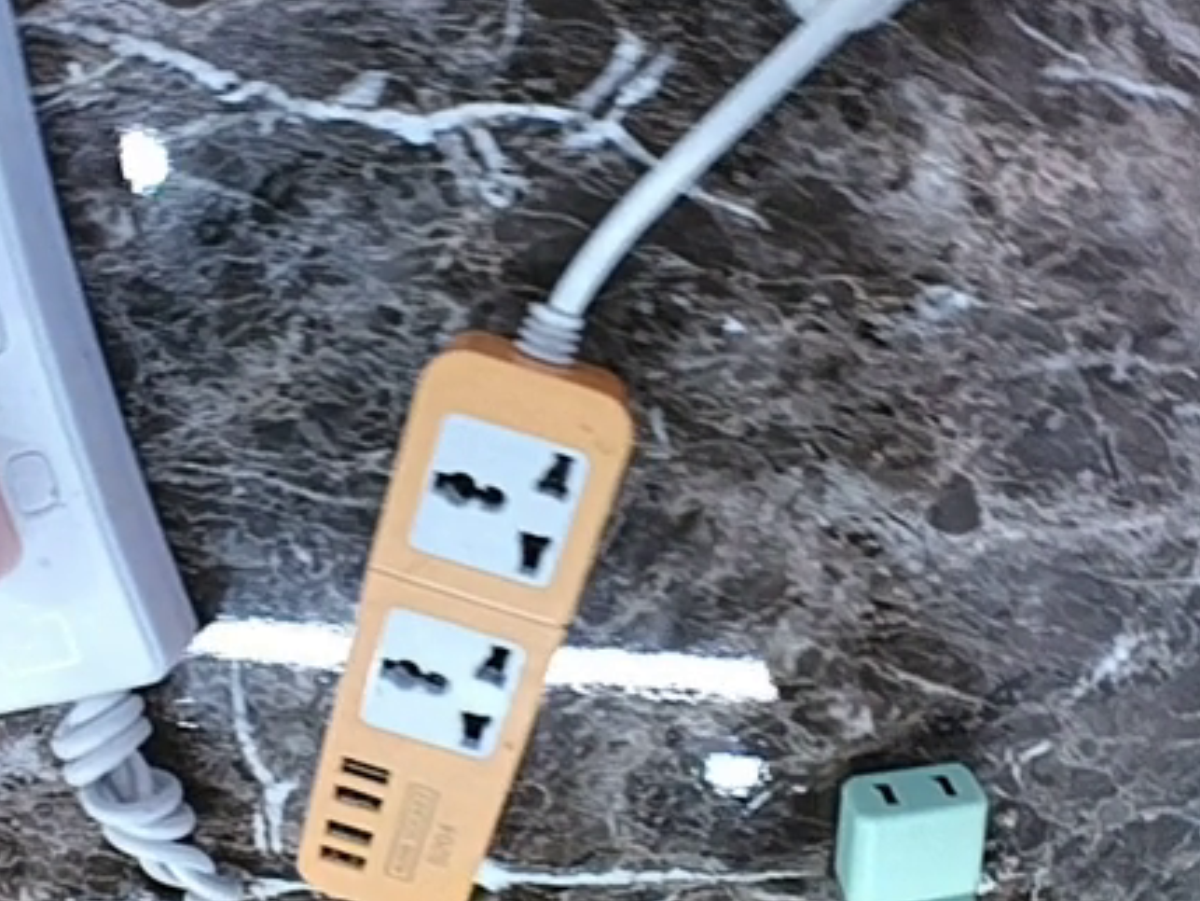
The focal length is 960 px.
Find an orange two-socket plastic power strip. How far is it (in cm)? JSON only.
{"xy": [518, 443], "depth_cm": 21.3}
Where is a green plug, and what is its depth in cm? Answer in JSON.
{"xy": [910, 821], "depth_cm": 24.2}
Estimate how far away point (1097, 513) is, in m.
0.24
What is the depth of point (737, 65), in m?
0.22
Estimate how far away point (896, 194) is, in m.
0.22
